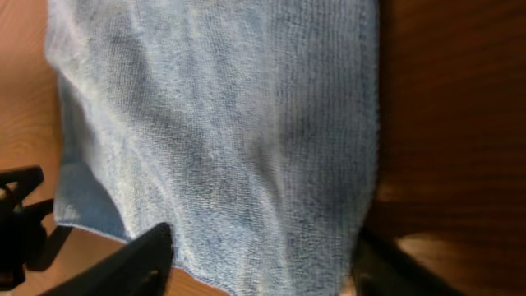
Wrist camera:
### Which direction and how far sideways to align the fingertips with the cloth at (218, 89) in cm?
Left by 2.0 centimetres

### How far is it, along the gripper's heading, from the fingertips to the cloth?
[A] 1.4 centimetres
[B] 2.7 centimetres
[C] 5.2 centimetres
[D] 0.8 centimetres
C

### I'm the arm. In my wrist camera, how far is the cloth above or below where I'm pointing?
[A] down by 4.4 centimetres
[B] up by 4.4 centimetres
B

